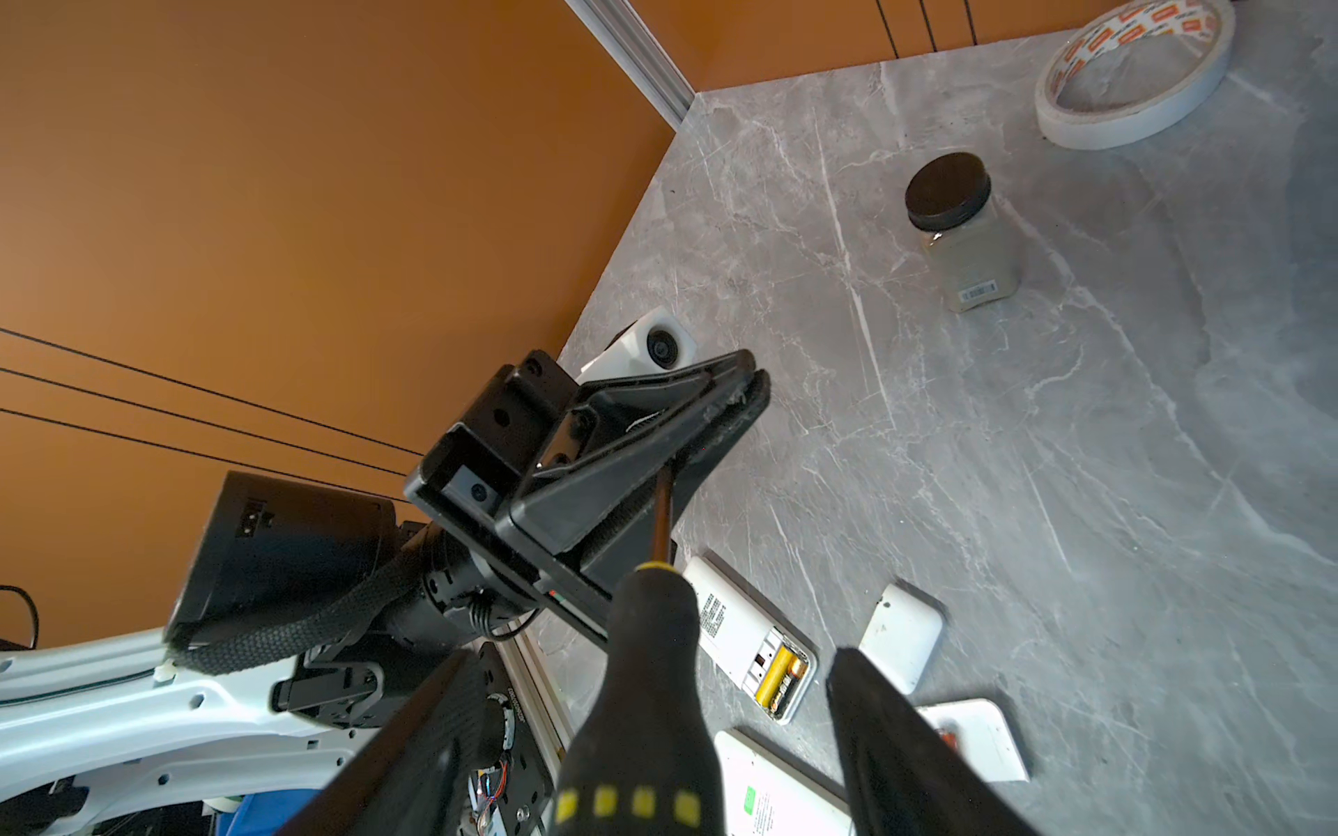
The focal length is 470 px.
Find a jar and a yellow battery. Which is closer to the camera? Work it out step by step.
Jar: at (969, 236), depth ≈ 28.1 cm
Yellow battery: at (782, 660), depth ≈ 34.4 cm
Depths: 28.1 < 34.4
Closer: jar
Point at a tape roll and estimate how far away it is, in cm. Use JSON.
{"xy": [1070, 59], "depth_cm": 34.1}
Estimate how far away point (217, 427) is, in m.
0.544
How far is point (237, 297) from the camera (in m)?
0.513
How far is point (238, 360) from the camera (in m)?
0.534
